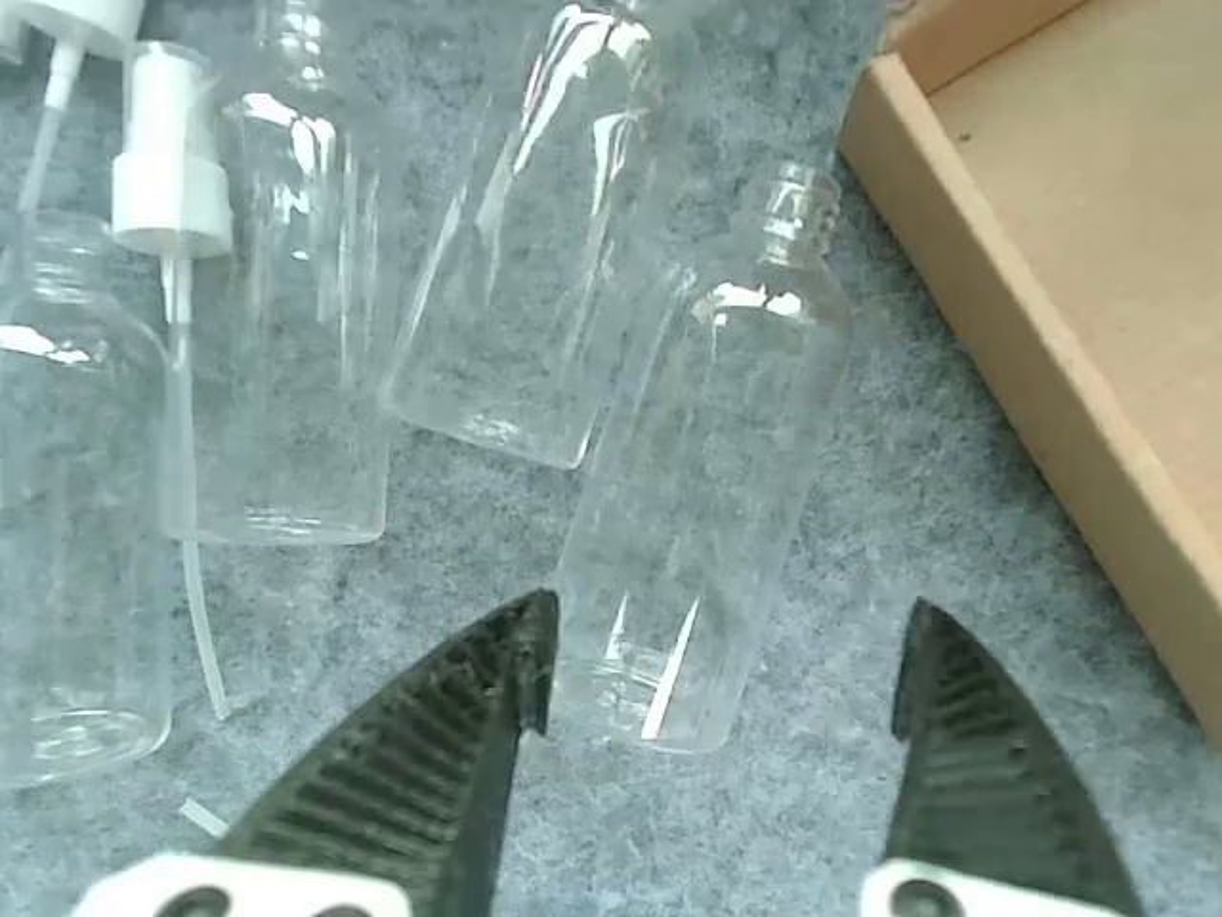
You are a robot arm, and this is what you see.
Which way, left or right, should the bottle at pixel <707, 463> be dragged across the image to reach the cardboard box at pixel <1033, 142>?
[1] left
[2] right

2

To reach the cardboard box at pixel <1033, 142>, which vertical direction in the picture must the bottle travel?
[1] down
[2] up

2

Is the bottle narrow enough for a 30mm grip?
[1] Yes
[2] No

2

